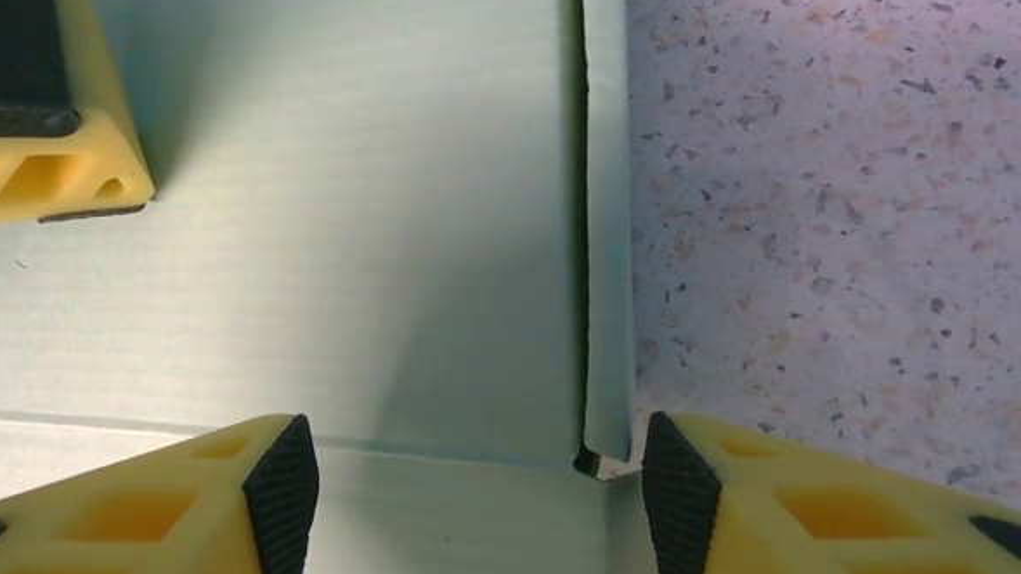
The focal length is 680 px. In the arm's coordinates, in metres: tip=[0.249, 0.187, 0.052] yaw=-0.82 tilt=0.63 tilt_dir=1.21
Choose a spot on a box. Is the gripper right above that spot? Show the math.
Box: pixel (364, 6)
Going straight down, the gripper lands at: (492, 436)
Error right in the image ~ -0.019 m
Error up in the image ~ 0.067 m
Image right, in the arm's axes = (cos(yaw), sin(yaw)) = (cos(-0.82), sin(-0.82)) = (0.682, -0.731)
Image up, in the arm's axes = (-sin(yaw), cos(yaw)) = (0.731, 0.682)
Move = error right * image right + error up * image up = -0.019 * (0.682, -0.731) + 0.067 * (0.731, 0.682) = (0.036, 0.060) m
Target = tip + move = (0.249, 0.187) + (0.036, 0.060) = (0.285, 0.247) m
Distance to move = sqrt(0.036**2 + 0.060**2) = 0.070 m
Lined up (within 0.02 m)? 0.070 >= 0.02, so no
